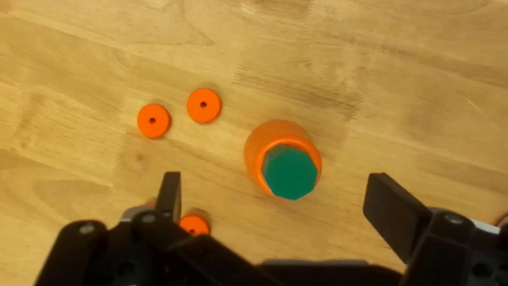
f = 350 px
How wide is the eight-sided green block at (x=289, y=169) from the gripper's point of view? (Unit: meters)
Roughly 0.039 meters.
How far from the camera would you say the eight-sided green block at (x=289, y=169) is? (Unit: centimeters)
I'd say 27.4 centimeters.
